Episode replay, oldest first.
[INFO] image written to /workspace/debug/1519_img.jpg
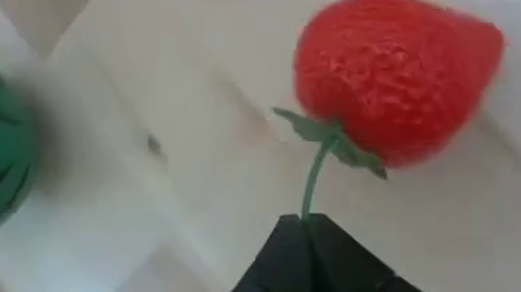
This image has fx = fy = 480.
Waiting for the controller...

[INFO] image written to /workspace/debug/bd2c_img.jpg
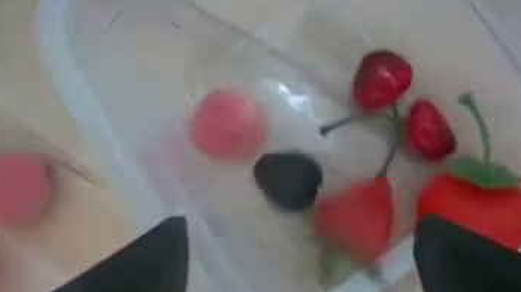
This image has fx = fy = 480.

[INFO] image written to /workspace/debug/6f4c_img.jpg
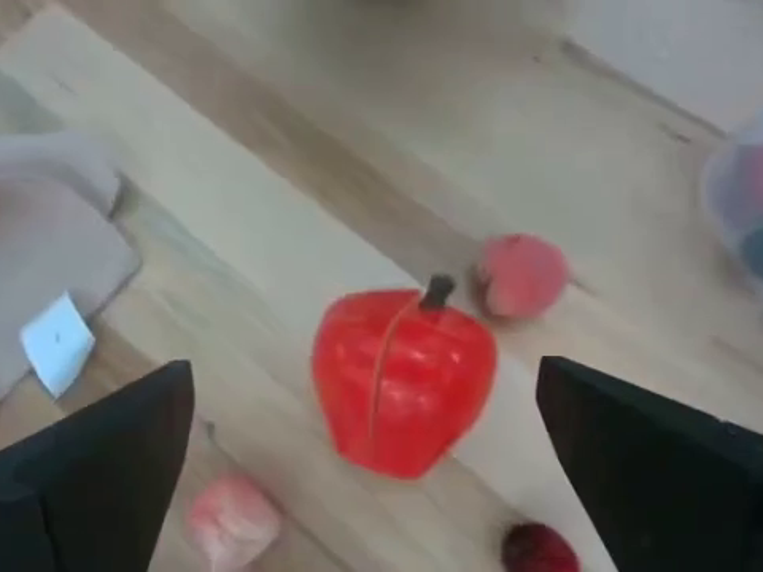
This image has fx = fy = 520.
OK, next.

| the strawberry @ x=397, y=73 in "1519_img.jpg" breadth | 1.5 in. |
